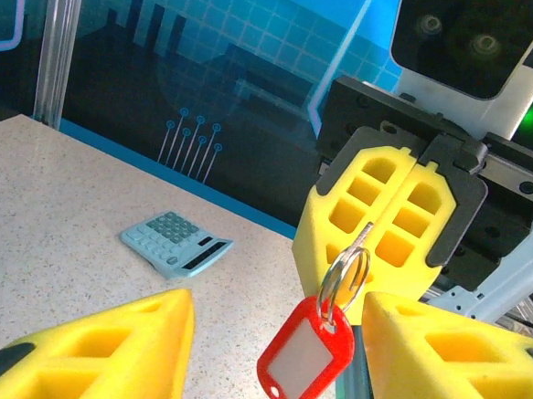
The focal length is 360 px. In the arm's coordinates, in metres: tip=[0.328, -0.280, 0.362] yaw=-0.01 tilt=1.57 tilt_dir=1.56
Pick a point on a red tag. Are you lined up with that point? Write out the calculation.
Red tag: pixel (307, 355)
Where the gripper would land if lowered straight down: below the image
Gap right in the image ~ 0.016 m
Gap up in the image ~ 0.001 m
Image right, in the arm's axes = (cos(yaw), sin(yaw)) = (cos(-0.01), sin(-0.01)) = (1.000, -0.010)
Image up, in the arm's axes = (-sin(yaw), cos(yaw)) = (0.010, 1.000)
Move = gap right * image right + gap up * image up = 0.016 * (1.000, -0.010) + 0.001 * (0.010, 1.000) = (0.016, 0.001) m
New position = tip + move = (0.328, -0.280) + (0.016, 0.001) = (0.344, -0.279) m
Distance to move = sqrt(0.016**2 + 0.001**2) = 0.016 m
Lined up (within 0.02 m)? 0.016 < 0.02, so yes
